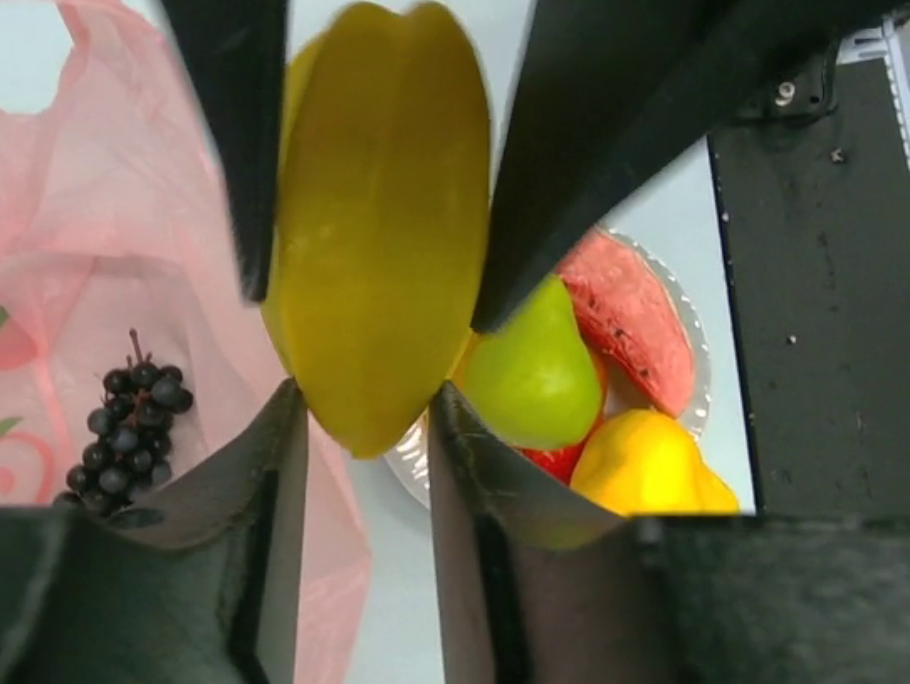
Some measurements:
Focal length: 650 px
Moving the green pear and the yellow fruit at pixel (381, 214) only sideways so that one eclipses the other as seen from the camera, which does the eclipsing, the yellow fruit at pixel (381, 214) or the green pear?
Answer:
the yellow fruit
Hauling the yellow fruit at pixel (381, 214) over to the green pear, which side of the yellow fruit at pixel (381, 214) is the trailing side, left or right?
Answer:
left
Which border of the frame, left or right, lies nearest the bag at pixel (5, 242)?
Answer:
left
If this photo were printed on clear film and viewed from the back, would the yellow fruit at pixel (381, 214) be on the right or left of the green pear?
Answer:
right
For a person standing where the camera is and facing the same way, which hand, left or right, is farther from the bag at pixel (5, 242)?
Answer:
right
